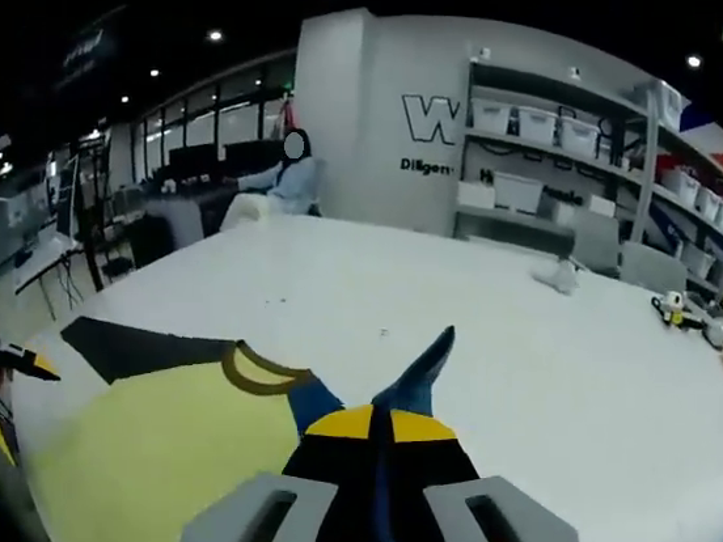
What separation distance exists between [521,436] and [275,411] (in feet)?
0.951

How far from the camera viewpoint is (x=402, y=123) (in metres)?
2.322

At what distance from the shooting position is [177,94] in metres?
3.522

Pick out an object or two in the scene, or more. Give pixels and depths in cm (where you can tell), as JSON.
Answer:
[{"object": "blue sleeve", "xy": [415, 371]}, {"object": "seated person", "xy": [284, 177], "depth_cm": 213.7}]

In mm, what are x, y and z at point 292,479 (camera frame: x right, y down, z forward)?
(-18, 53, 54)

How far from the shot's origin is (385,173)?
255.7cm

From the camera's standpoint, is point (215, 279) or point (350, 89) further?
point (350, 89)

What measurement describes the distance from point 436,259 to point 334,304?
35.3 centimetres

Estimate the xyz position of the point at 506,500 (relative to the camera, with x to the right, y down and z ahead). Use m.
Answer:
(0.033, 0.053, 0.041)

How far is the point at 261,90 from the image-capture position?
10.367ft

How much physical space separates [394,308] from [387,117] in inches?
94.83

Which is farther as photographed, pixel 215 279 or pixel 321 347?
pixel 215 279

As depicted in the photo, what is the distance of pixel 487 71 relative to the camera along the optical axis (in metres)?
1.505

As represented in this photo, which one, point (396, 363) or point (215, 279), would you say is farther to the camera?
point (215, 279)

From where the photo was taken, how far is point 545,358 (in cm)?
36.6

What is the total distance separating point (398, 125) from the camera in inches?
92.15

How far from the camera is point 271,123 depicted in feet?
10.851

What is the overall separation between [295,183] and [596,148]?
247.1cm
